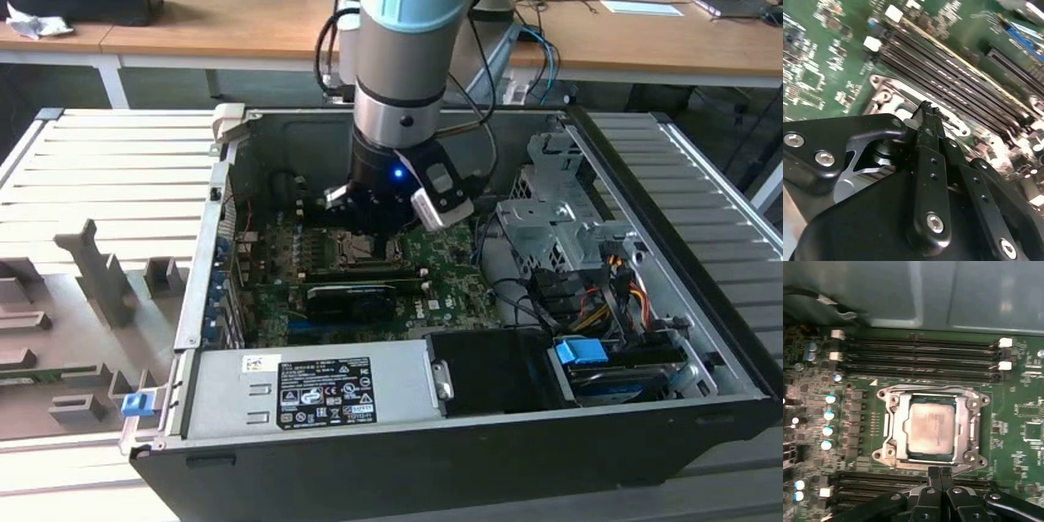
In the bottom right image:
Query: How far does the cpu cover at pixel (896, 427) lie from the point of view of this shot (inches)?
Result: I'd say 7.5 inches.
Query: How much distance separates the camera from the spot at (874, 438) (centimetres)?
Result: Close to 19.8 centimetres.
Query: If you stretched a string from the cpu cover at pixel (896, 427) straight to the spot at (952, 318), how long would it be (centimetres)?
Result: Roughly 10.5 centimetres in a straight line.
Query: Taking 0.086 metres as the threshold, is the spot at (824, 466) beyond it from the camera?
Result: Yes
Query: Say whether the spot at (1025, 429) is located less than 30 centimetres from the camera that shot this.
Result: Yes
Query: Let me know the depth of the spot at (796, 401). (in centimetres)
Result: About 20.7 centimetres.
